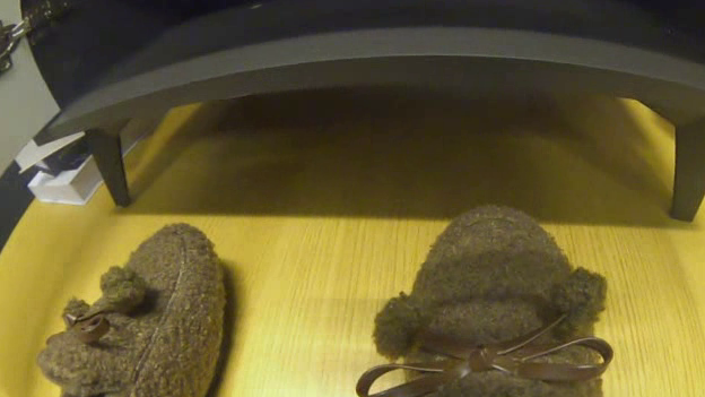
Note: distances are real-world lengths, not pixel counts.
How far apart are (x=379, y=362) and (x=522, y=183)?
167 mm

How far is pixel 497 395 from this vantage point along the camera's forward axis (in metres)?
0.083

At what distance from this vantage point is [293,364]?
16.7 cm

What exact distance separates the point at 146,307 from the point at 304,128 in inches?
9.14

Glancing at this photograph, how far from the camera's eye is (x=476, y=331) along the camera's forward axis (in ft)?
0.348

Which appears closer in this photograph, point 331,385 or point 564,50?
point 564,50

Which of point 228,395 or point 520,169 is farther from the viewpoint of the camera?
point 520,169

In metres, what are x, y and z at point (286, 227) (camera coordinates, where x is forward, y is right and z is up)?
(0.241, -0.045, -0.022)

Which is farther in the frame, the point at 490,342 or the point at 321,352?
the point at 321,352

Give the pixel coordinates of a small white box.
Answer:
[66,182]

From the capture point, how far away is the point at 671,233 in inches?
6.75

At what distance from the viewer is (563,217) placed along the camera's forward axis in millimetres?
202

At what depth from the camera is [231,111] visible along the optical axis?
1.311 ft

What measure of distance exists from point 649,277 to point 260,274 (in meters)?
0.241

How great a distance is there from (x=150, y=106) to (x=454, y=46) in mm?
164

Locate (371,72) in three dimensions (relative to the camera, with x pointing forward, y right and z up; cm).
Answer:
(14.6, 0.6, 6.1)

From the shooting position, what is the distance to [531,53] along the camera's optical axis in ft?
0.404

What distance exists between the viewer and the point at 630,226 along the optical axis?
18.4 centimetres
